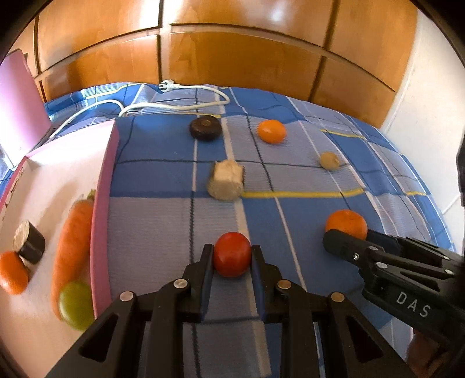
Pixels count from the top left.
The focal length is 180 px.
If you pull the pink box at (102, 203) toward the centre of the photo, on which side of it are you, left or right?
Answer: right
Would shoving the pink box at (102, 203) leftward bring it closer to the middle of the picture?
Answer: no
